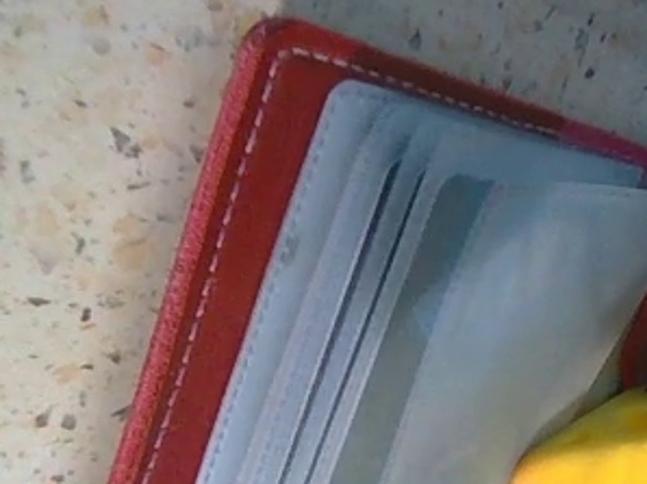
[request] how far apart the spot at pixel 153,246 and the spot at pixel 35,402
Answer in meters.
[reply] about 0.023 meters
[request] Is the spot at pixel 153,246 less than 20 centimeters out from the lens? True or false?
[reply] true
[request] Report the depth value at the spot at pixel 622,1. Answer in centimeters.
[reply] about 13.1 centimeters
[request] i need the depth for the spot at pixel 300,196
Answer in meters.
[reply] about 0.102 meters
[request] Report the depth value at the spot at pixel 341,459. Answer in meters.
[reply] about 0.122 meters
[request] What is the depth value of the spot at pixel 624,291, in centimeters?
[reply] about 14.9 centimeters
